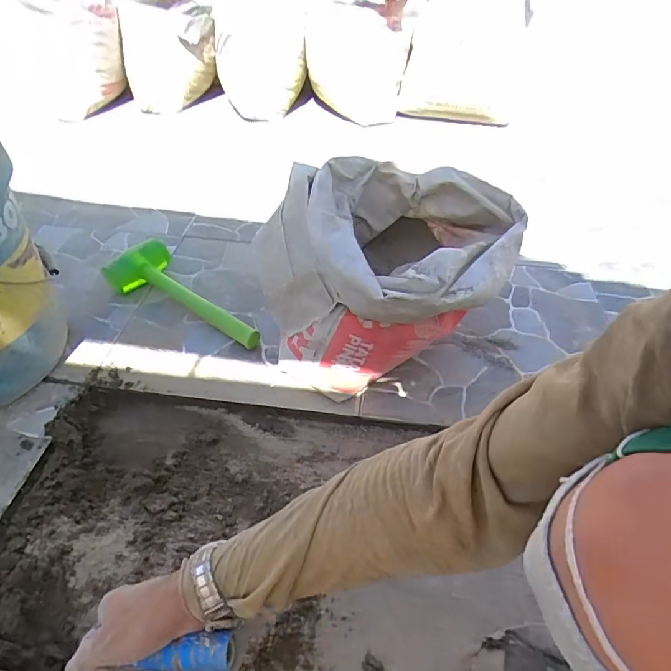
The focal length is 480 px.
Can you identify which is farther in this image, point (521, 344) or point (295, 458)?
point (521, 344)

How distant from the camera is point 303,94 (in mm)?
1448

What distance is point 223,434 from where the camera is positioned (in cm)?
66.9

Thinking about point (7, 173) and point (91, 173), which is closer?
point (7, 173)

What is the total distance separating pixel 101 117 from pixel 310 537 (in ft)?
4.854

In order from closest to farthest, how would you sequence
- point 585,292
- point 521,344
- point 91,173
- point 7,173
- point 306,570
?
point 306,570 → point 7,173 → point 521,344 → point 585,292 → point 91,173

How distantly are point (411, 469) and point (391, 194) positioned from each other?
1.565 ft

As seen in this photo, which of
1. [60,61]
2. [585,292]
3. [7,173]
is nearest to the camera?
[7,173]

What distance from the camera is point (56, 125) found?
138.5 cm

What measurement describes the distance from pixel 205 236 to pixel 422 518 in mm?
772

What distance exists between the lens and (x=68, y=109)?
1.379 m

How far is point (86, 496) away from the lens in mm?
583

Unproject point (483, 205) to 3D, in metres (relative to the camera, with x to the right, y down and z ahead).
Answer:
(0.218, -0.191, 0.702)

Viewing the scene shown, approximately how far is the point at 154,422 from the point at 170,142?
1093mm

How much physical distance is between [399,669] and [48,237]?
0.963m

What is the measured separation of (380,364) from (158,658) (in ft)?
1.346

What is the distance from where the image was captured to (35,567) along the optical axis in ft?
1.671

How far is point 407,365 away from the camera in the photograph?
2.402ft

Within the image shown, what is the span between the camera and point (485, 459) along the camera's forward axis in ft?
1.035

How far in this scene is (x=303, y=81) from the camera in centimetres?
138.5

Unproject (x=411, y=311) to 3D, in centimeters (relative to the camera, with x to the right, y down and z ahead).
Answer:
(9.1, -2.9, 57.0)

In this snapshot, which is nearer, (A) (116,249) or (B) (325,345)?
(B) (325,345)

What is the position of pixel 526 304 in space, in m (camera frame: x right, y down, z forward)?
(0.335, -0.054, 0.834)
